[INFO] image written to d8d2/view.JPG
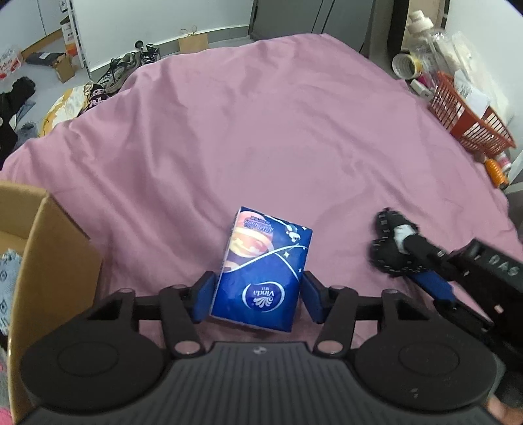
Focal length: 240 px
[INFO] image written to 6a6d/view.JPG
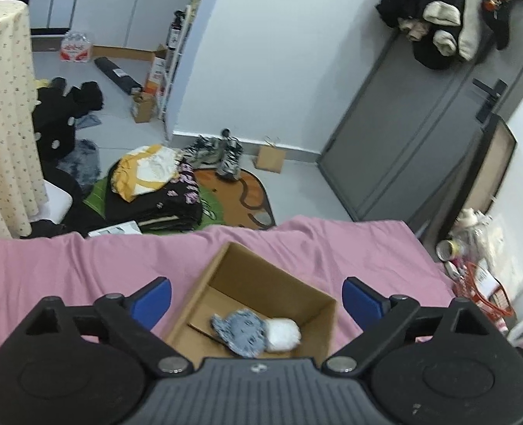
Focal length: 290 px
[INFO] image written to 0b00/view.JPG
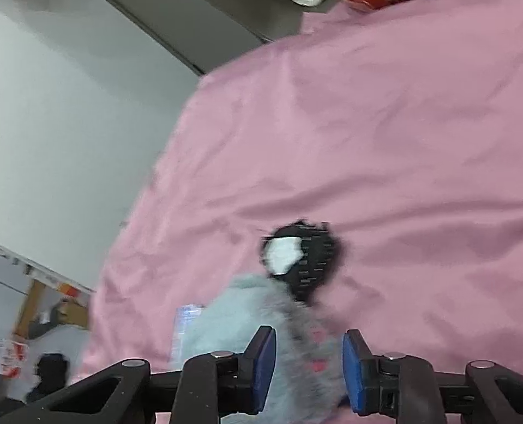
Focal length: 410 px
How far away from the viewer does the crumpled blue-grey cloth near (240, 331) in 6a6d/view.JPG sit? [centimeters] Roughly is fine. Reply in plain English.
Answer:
The crumpled blue-grey cloth near (240, 331) in 6a6d/view.JPG sits 31 centimeters from the camera.
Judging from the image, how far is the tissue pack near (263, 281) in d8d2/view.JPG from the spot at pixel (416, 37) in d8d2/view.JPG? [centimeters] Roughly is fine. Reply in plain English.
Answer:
Between the tissue pack near (263, 281) in d8d2/view.JPG and the spot at pixel (416, 37) in d8d2/view.JPG, the distance is 56 centimeters.
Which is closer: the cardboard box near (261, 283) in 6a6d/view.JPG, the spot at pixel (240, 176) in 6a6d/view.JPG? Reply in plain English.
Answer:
Depth-wise, of the cardboard box near (261, 283) in 6a6d/view.JPG and the spot at pixel (240, 176) in 6a6d/view.JPG, the nearer is the cardboard box near (261, 283) in 6a6d/view.JPG.
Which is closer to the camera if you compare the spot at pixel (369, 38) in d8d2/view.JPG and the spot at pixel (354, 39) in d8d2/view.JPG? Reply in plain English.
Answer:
Comparing the spot at pixel (369, 38) in d8d2/view.JPG with the spot at pixel (354, 39) in d8d2/view.JPG, the nearer to the camera is the spot at pixel (369, 38) in d8d2/view.JPG.
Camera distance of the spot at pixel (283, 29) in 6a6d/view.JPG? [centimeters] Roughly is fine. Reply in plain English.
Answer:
From the lens, the spot at pixel (283, 29) in 6a6d/view.JPG is about 104 centimeters away.
